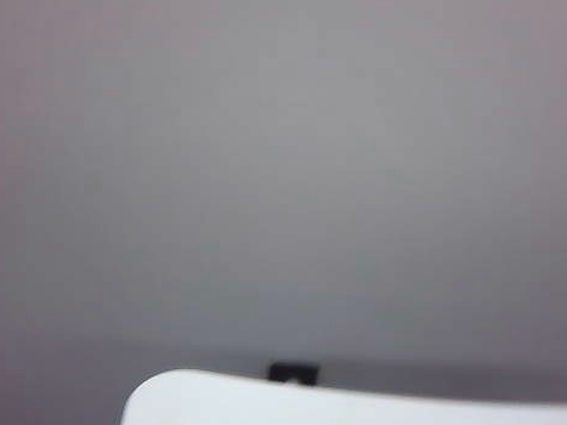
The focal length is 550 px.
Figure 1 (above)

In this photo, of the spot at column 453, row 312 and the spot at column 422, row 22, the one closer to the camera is the spot at column 422, row 22.
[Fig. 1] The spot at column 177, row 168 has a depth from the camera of 775 millimetres.
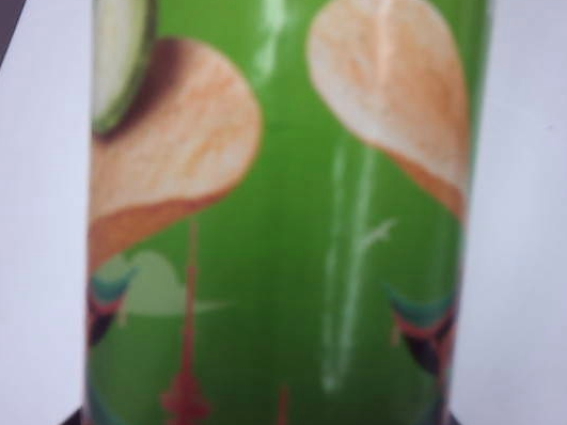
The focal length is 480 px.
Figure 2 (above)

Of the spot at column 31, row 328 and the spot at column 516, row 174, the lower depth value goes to the spot at column 516, row 174.
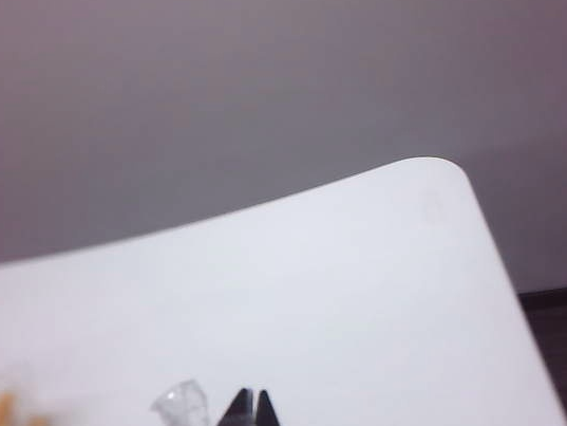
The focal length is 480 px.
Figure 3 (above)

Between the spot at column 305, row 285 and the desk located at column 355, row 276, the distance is 42 millimetres.
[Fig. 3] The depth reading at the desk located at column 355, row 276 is 388 millimetres.
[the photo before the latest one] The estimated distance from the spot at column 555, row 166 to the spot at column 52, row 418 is 304 millimetres.
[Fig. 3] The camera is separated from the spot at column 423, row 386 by 300 millimetres.
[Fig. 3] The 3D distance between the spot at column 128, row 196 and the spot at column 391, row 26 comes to 566 millimetres.
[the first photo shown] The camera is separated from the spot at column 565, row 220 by 828 millimetres.
